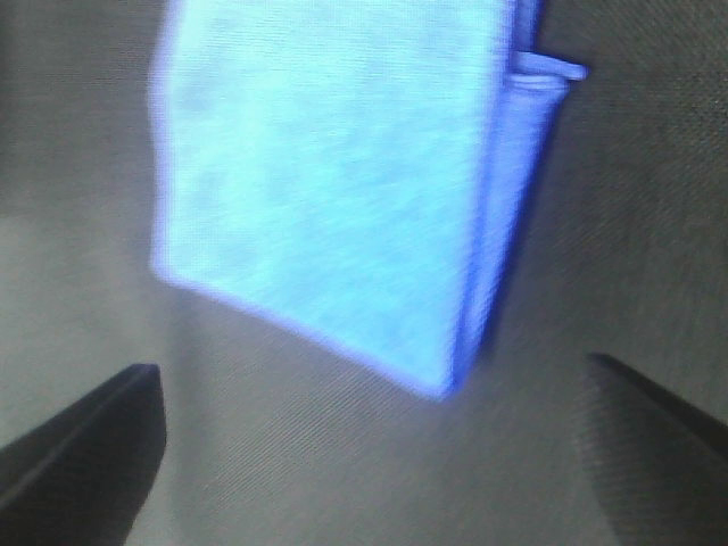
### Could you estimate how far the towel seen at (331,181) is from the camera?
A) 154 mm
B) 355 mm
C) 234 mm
C

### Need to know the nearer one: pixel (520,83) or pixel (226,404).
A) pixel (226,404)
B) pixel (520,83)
B

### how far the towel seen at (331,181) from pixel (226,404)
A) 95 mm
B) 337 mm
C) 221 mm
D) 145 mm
D

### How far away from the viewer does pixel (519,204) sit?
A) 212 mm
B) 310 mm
A

